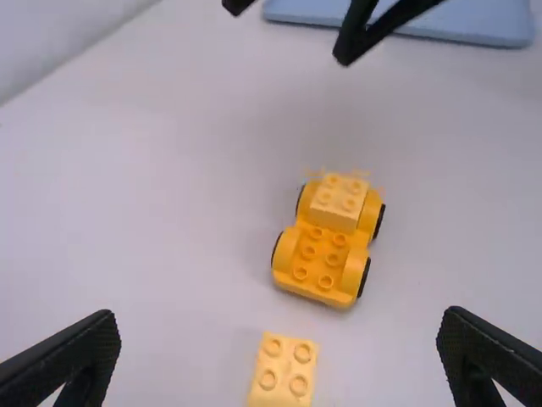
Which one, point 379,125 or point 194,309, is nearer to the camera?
point 194,309

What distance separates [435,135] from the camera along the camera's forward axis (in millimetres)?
312

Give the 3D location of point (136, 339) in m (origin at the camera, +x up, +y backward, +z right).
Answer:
(-0.081, -0.200, -0.086)

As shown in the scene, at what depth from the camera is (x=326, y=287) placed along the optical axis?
0.189 meters

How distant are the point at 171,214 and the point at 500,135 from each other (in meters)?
0.307

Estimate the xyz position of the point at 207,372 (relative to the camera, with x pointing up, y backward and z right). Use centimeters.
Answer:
(-9.4, -18.6, -4.0)

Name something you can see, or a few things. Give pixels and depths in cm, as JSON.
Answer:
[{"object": "yellow brick", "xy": [340, 202], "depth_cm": 21.3}, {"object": "loose brick", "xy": [283, 374], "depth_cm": 16.5}]

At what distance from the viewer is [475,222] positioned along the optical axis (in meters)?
0.246

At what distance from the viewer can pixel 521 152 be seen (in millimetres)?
292

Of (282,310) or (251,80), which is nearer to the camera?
(282,310)

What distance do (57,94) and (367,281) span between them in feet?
1.339

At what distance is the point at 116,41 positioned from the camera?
0.475 m

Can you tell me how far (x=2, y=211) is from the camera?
27.2 cm

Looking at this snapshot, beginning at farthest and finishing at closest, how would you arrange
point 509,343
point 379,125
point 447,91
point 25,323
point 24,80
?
point 24,80
point 447,91
point 379,125
point 25,323
point 509,343

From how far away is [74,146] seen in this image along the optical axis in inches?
12.73

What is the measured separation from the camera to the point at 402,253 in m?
0.231

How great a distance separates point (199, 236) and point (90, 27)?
0.442m

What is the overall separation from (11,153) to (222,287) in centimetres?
26.9
